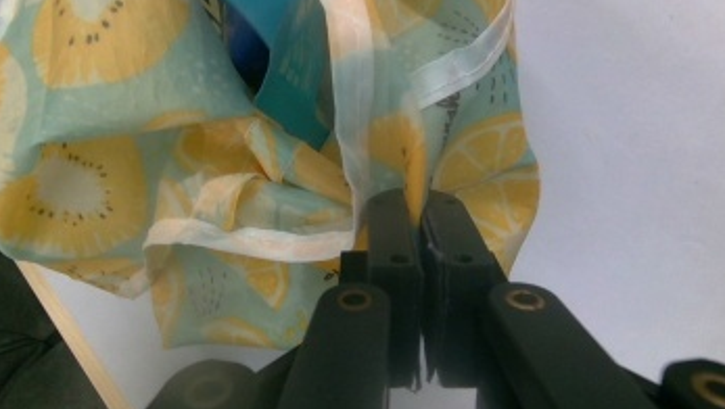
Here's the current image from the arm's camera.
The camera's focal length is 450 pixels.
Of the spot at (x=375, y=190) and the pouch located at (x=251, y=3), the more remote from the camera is the pouch located at (x=251, y=3).
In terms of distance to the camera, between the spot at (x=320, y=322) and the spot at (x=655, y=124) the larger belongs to the spot at (x=655, y=124).
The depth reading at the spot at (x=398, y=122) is one hundred one millimetres.
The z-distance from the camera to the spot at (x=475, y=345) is seventy-nine millimetres.
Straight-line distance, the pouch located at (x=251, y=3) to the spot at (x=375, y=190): one hundred fourteen millimetres.
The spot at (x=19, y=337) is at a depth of four hundred fifty-four millimetres.
